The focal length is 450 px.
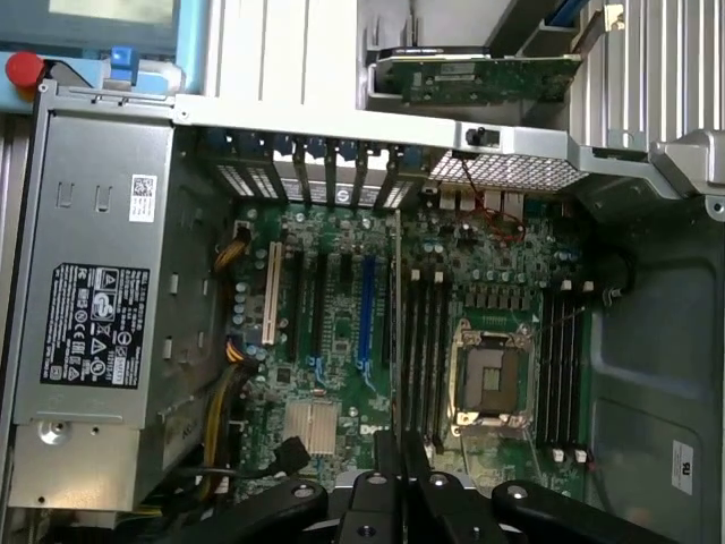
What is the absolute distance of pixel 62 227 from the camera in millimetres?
236

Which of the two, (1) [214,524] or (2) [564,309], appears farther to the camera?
(2) [564,309]

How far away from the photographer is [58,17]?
0.376m

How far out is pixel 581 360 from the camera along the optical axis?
15.84 inches

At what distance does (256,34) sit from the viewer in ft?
1.379

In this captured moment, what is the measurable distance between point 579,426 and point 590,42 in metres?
0.316

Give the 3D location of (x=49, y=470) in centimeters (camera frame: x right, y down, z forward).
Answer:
(-16.2, 10.1, 22.9)

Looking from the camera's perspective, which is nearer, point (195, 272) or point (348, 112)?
point (348, 112)

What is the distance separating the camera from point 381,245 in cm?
39.9

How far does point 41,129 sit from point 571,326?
1.370 feet

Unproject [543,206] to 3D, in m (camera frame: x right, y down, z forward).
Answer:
(0.165, -0.064, 0.404)

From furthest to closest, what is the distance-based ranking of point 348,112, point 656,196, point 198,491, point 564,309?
1. point 564,309
2. point 198,491
3. point 656,196
4. point 348,112

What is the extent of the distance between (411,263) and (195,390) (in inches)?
8.08

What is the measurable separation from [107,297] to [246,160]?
11.6 centimetres

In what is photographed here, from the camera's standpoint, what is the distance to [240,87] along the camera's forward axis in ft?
1.361

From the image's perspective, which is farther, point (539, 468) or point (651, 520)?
point (539, 468)

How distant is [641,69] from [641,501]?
0.404 m

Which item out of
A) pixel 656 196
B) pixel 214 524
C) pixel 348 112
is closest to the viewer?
pixel 214 524

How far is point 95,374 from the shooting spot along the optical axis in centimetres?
23.2

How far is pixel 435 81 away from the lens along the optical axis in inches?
14.54

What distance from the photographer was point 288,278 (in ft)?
1.277

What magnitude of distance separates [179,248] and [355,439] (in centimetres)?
22.3

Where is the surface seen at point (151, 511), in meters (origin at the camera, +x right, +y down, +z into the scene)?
(-0.146, 0.162, 0.306)
